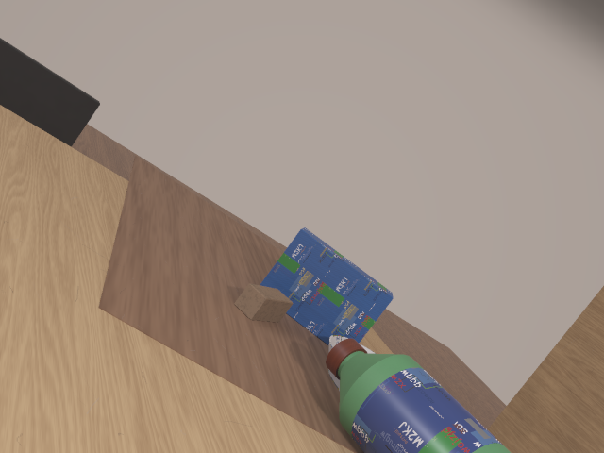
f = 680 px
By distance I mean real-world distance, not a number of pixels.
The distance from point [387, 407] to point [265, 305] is 168 millimetres.
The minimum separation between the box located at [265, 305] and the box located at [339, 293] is 39 millimetres.
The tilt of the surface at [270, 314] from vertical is 0°.
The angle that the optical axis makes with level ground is 6°.
